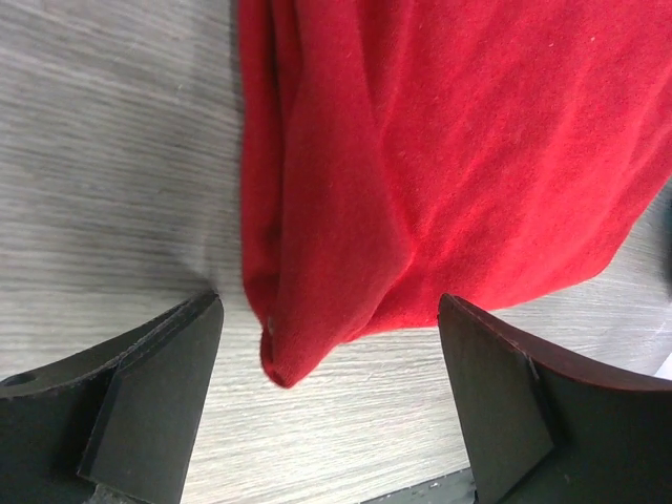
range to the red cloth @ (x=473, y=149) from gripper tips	3.1 inches
